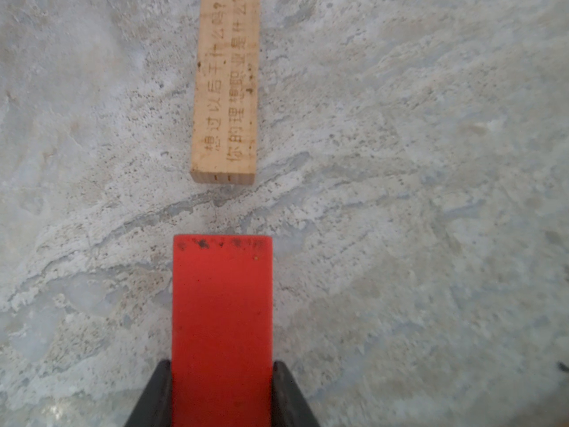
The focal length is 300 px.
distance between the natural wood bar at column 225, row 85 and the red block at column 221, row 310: 7.9 cm
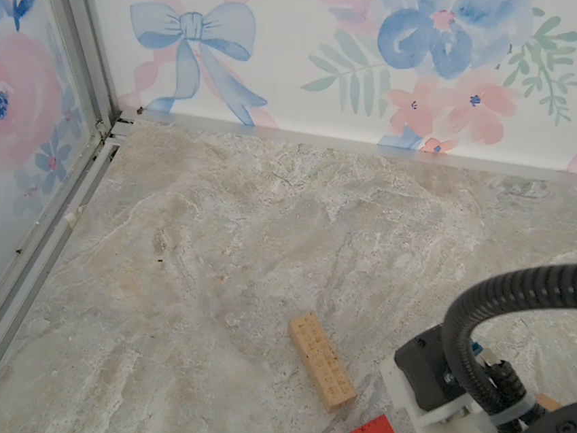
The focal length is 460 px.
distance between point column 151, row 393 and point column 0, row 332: 15.2 cm
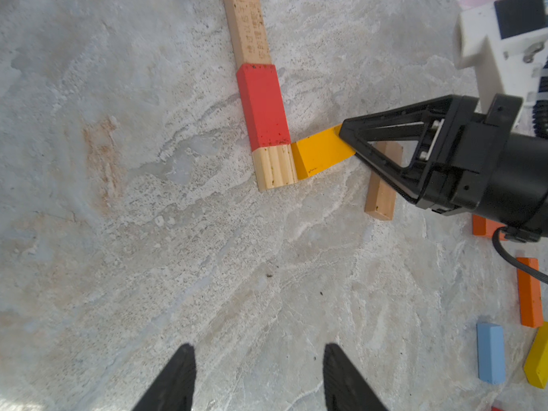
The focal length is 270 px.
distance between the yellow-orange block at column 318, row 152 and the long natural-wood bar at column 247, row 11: 11.6 cm
